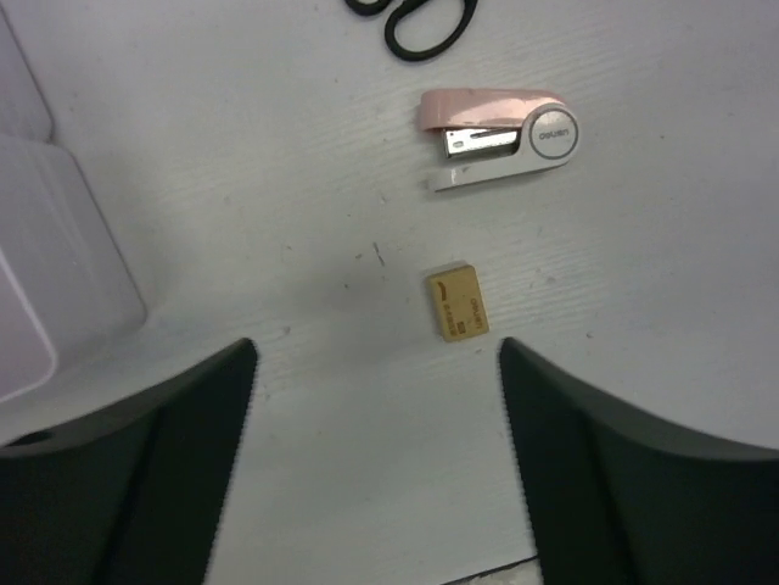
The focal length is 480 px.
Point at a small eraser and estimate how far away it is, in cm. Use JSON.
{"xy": [455, 291], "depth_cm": 21.9}
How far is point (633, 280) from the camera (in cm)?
23.4
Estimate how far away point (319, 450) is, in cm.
24.3
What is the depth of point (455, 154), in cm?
20.6
